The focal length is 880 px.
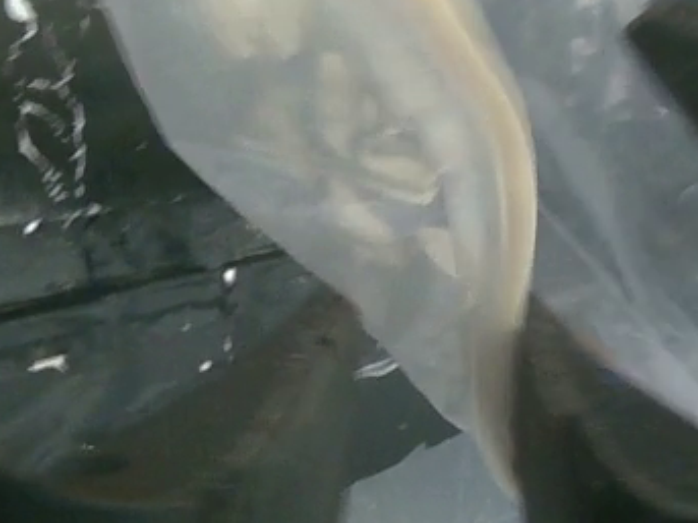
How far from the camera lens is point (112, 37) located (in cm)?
32.1

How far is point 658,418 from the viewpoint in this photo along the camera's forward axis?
3.40 inches

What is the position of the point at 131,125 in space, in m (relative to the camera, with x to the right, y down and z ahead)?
(-0.079, -0.051, 0.331)

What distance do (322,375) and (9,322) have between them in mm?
250

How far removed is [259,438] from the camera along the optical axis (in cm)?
8.3

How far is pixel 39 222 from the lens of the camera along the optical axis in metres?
0.320

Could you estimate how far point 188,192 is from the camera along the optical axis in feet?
1.155

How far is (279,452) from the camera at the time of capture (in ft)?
0.262

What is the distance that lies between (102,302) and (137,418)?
0.050m

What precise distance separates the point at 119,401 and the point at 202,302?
0.049m

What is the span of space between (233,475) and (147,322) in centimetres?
29.1

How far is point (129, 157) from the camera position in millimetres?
334

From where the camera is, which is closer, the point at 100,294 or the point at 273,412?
the point at 273,412

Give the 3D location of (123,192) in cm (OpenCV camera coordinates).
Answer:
(-8.3, -2.6, 33.5)

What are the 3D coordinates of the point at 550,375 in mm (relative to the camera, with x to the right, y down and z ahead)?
(23, 13, 99)

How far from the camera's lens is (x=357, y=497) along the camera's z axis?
0.438 m

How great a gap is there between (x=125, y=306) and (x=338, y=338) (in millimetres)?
246

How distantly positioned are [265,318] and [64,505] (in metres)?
0.347

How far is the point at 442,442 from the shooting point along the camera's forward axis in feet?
1.538
